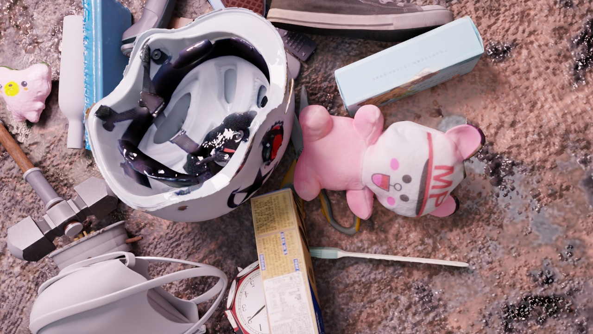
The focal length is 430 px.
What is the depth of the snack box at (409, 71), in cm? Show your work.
Edge pixels: (340, 96), (482, 37)
True span ≈ 19.3 cm
Span in pixels = sqrt((482 - 340)^2 + (96 - 37)^2) = 154 px
Depth = focal length * true span / span in pixels = 430 * 19.3 / 154 = 53.9 cm
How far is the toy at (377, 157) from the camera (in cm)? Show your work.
Edge pixels: (301, 111), (480, 148)
True span ≈ 22.3 cm
Span in pixels = sqrt((480 - 301)^2 + (148 - 111)^2) = 183 px
Depth = focal length * true span / span in pixels = 430 * 22.3 / 183 = 52.4 cm
